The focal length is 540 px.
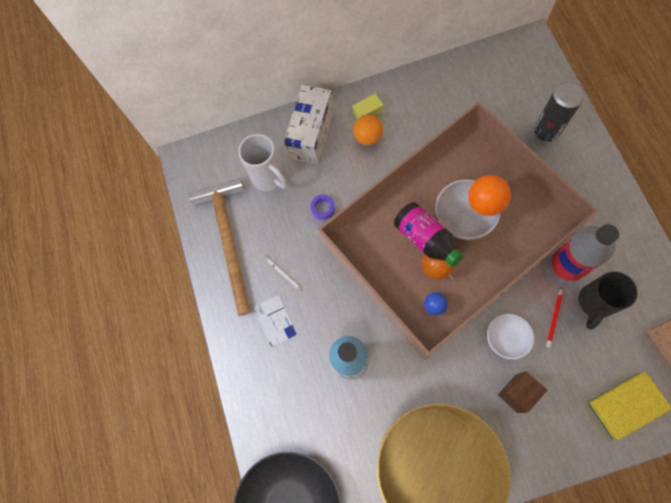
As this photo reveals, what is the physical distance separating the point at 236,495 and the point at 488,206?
0.658 metres

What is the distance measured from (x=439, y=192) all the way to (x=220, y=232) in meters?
0.443

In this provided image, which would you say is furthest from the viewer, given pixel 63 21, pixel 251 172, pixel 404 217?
pixel 251 172

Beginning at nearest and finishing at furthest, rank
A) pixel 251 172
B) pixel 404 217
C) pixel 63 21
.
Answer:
1. pixel 63 21
2. pixel 404 217
3. pixel 251 172

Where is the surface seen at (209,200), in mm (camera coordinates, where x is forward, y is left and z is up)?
(1098, 259, 106)

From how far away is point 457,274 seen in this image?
1.029 metres

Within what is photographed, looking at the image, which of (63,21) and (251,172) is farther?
(251,172)

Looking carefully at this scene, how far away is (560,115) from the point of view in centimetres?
100.4

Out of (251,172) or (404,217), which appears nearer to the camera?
(404,217)

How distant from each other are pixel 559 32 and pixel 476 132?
3.597 ft

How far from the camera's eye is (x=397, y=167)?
102.4 cm

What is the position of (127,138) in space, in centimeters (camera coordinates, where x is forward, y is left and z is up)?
(191.8, 74.9, 40.8)

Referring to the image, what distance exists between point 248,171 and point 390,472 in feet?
1.986

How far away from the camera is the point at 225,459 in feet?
5.165

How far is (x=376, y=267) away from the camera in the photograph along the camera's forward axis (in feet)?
3.420

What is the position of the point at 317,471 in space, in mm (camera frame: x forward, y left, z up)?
(920, 32, -375)

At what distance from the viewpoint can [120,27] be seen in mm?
832

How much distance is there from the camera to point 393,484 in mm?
926

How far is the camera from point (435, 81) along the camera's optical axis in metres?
1.160

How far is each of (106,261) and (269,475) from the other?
112.6cm

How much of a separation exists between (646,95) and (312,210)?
1.400 meters

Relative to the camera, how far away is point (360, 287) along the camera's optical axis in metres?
1.036
